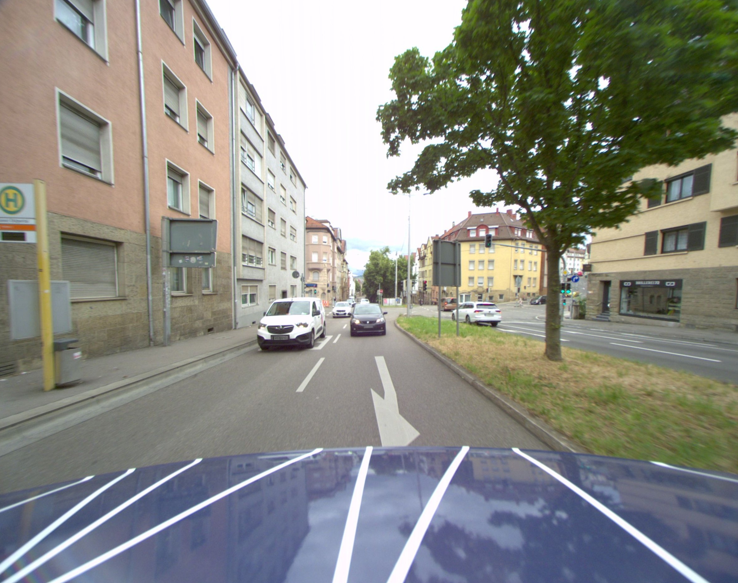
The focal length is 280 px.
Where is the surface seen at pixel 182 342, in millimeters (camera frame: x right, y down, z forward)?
(-6780, 1855, 10324)

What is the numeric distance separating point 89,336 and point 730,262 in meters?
26.0

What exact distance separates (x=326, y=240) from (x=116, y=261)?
44008mm

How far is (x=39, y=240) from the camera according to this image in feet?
14.6

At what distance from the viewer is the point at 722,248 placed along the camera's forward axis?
1458cm

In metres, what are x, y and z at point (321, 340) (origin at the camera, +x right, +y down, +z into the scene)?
(-2.10, 2.19, 12.53)

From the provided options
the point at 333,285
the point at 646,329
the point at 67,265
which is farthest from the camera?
the point at 333,285

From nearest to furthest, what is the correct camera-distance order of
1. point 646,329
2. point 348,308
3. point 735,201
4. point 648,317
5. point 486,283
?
point 735,201
point 646,329
point 648,317
point 348,308
point 486,283

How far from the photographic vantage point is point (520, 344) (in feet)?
29.9

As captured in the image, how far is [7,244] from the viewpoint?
441 centimetres

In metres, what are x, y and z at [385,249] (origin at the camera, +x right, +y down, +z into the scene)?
(3.95, -9.93, 68.10)

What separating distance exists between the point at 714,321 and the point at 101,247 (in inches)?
1028

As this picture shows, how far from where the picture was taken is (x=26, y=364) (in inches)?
219

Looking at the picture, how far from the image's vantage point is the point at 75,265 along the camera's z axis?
6.81m

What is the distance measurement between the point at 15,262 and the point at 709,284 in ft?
86.9

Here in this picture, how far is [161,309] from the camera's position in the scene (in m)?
8.96

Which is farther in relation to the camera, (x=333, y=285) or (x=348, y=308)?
(x=333, y=285)

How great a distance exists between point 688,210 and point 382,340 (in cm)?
1922

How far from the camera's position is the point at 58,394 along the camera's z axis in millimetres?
4557

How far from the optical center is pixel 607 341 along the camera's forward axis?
11.3m

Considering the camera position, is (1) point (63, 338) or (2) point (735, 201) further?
(2) point (735, 201)

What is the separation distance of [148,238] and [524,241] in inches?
2299

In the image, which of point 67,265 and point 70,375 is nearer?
point 70,375
